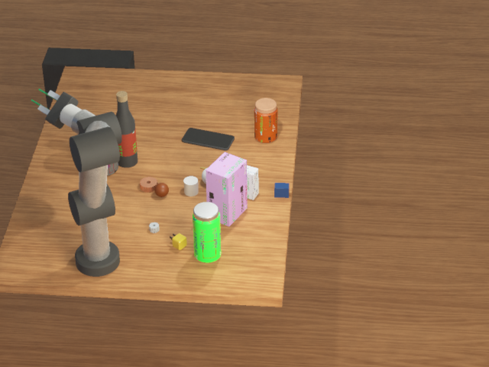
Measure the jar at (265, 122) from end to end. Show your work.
Physical span ≈ 12.9 cm
Endpoints: (265, 98), (265, 142)
Span in pixels = 142 - 98 = 44 px
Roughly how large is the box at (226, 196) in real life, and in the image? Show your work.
Physical span ≈ 19.1 cm
Endpoints: (225, 153), (227, 225)
Span in pixels = sqrt((227 - 225)^2 + (225 - 153)^2) = 72 px
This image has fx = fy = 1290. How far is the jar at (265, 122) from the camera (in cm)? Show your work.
Depth = focal length * physical span / span in pixels = 1290 * 12.9 / 44 = 378.2 cm
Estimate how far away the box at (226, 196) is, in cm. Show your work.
Depth = focal length * physical span / span in pixels = 1290 * 19.1 / 72 = 342.2 cm
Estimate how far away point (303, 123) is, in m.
5.056
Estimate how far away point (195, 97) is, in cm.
392.2
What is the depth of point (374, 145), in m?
4.937
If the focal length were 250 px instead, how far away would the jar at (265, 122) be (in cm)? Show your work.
Depth = focal length * physical span / span in pixels = 250 * 12.9 / 44 = 73.3 cm
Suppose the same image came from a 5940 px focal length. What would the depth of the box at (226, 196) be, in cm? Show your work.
Depth = focal length * physical span / span in pixels = 5940 * 19.1 / 72 = 1575.8 cm
